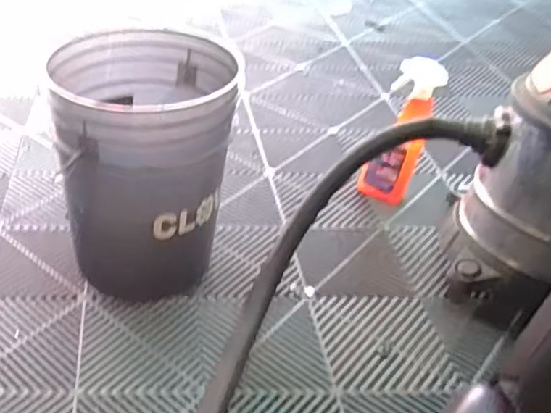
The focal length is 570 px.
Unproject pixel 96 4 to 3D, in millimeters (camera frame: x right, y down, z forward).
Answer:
(-714, -801, 2219)

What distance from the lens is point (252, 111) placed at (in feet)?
5.040

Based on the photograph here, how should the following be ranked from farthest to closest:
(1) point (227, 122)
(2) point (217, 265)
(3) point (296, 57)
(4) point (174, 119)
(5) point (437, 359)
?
(3) point (296, 57), (2) point (217, 265), (5) point (437, 359), (1) point (227, 122), (4) point (174, 119)

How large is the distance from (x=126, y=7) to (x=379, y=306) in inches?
68.01

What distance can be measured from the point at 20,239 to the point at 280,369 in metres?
0.556

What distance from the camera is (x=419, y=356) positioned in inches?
37.71

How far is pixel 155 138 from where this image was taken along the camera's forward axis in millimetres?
773

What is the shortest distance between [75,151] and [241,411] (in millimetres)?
449

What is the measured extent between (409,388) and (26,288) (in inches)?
25.60

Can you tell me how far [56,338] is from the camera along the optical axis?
873 mm

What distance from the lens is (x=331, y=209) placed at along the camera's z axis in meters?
1.216

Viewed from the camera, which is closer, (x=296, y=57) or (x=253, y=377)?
(x=253, y=377)

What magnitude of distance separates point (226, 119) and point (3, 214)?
55.6 centimetres

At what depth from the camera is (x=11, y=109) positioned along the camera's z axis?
1.386 m

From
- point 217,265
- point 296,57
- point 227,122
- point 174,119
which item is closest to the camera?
point 174,119

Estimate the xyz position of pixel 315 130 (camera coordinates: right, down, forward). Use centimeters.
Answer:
(8.3, -18.6, 149.7)

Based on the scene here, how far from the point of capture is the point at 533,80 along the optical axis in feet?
3.219

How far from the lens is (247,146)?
1.409 m

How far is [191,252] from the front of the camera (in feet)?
3.203

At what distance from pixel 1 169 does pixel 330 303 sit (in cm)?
77.6

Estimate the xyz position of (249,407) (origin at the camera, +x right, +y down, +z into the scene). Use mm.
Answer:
(-41, 296, 831)

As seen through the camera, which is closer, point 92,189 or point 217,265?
point 92,189

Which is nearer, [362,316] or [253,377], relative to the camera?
[253,377]
